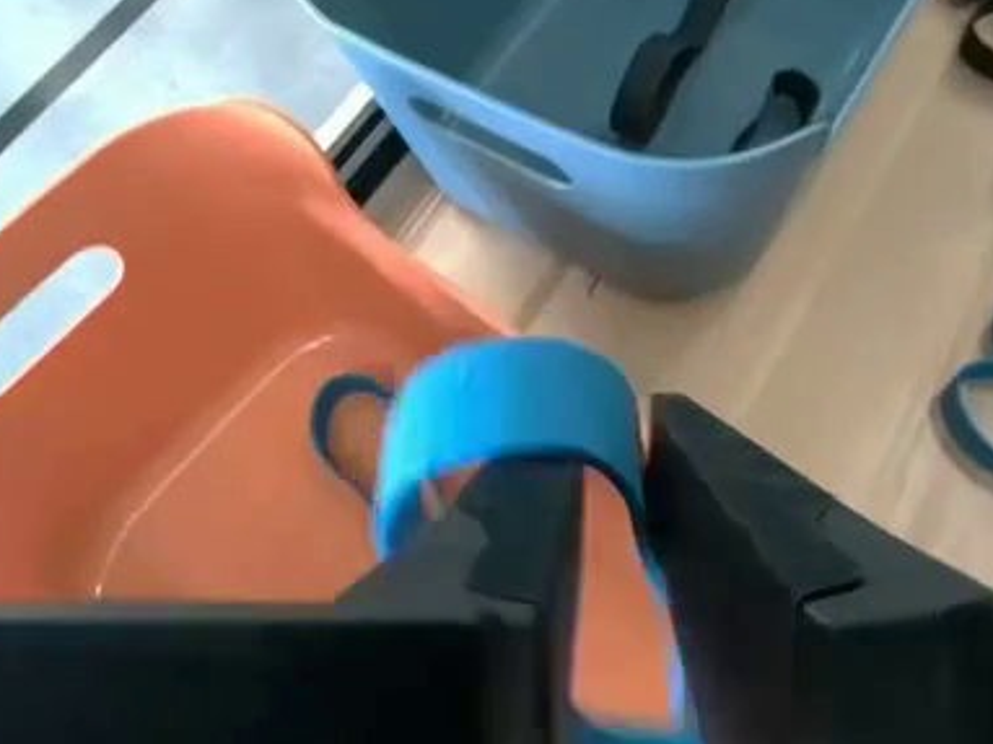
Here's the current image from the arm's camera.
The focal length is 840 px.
**Question:** How far must you still advance to be level with the orange basket at [102, 426]?
**Answer:** The forward distance from the fingertips along the gripper's pointing direction to the orange basket at [102, 426] is 157 mm.

**Question:** Side of the orange basket at [102, 426] with respect to the end effector: left or right?
**Answer:** Relative to the end effector, the orange basket at [102, 426] falls on the left.

